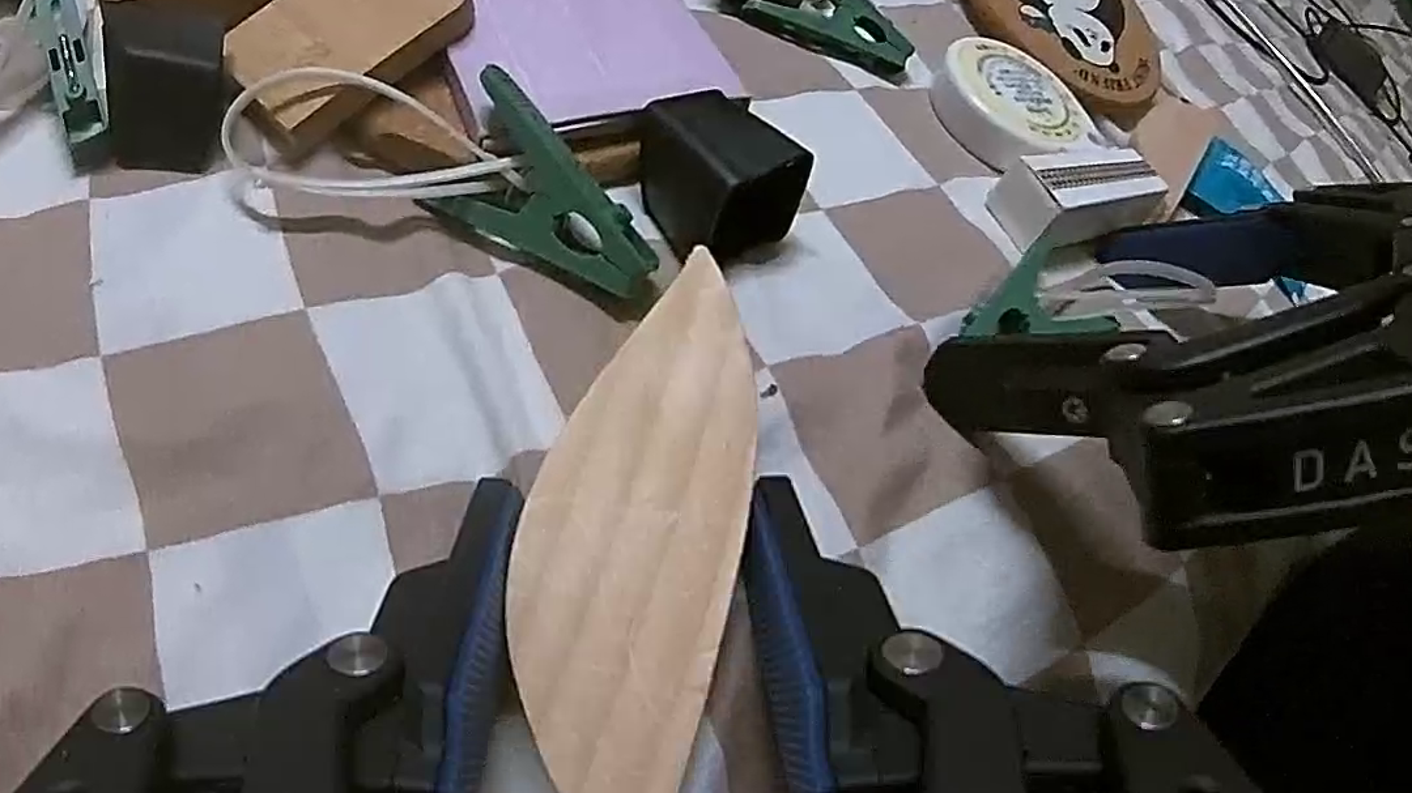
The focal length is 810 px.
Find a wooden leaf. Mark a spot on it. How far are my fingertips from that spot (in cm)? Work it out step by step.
Where the fingertips would meet: at (623, 503), depth ≈ 13.1 cm
Wooden leaf: at (636, 554), depth ≈ 10.2 cm
Forward = object depth - fingertip depth = 10.2 - 13.1 = -2.9 cm
Right of the fingertips ≈ 0.2 cm
Down from the fingertips ≈ -0.1 cm
Straight-line distance = √(forward² + right² + down²) = √((-2.9)² + 0.2² + (-0.1)²) = 2.9 cm
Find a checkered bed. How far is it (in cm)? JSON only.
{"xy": [21, 450], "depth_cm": 10.2}
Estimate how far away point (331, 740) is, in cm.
6.4
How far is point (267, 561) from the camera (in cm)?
10.5
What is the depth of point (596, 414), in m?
0.11
